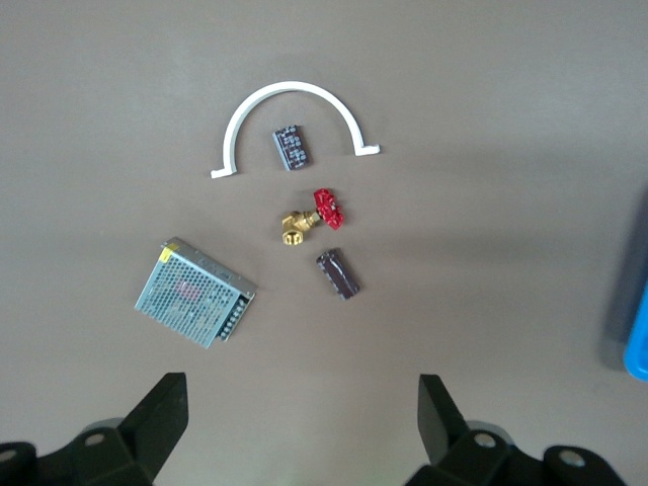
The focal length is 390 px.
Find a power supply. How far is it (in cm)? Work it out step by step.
Location: (195, 292)
Edges: (152, 271), (238, 319)
Apparent size = √((238 - 152)² + (319 - 271)²) = 98 px
True size ≈ 12.6 cm
Depth = focal length × true size / apparent size = 390 × 12.6 / 98 = 50.1 cm
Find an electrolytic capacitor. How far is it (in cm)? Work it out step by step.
Location: (336, 274)
Edges: (325, 251), (351, 297)
Apparent size = √((351 - 325)² + (297 - 251)²) = 53 px
True size ≈ 6.7 cm
Depth = focal length × true size / apparent size = 390 × 6.7 / 53 = 49.3 cm
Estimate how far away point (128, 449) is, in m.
0.10
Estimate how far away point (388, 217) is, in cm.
49.0
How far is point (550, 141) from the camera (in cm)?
45.0
